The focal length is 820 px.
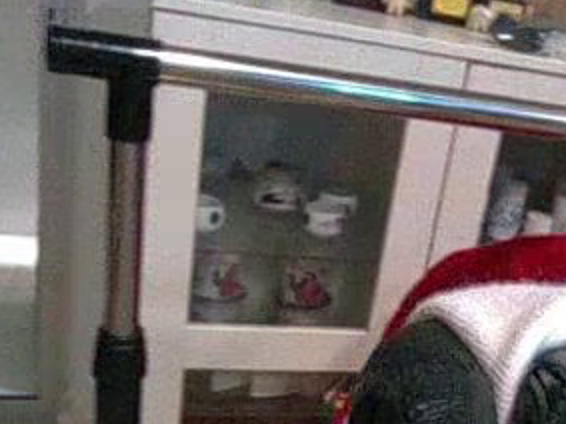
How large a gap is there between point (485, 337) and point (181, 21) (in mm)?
865

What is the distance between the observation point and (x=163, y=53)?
0.483 metres

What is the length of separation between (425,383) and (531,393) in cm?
1.1

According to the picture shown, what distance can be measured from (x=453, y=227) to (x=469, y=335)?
948mm

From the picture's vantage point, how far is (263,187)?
1016mm

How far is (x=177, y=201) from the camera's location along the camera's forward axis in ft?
3.171

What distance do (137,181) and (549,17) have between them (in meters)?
0.897

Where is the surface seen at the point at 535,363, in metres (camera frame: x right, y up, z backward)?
(0.026, -0.015, -0.079)

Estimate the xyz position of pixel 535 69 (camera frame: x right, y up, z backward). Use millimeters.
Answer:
(305, 174, -965)

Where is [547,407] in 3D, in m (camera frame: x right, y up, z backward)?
(0.025, -0.018, -0.072)

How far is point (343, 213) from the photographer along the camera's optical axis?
1.051 m

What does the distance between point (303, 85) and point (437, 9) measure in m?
0.781

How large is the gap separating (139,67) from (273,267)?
608 millimetres

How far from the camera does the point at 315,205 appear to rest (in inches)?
41.19

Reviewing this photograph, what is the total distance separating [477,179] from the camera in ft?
3.270

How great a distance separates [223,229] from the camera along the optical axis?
1.039 metres

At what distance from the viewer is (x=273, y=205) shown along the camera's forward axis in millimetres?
1034

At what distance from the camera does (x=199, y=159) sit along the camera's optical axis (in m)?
0.960
